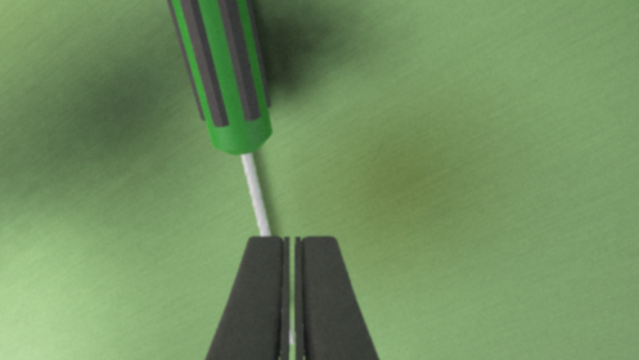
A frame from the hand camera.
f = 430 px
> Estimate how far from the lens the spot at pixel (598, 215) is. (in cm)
About 15 centimetres.
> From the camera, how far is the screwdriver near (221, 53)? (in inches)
About 4 inches from the camera.
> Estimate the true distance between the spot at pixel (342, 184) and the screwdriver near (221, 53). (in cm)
Somewhere around 6 centimetres.
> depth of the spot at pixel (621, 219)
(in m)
Its depth is about 0.15 metres.
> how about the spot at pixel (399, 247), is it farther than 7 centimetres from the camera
Yes
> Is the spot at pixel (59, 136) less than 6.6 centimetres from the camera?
No
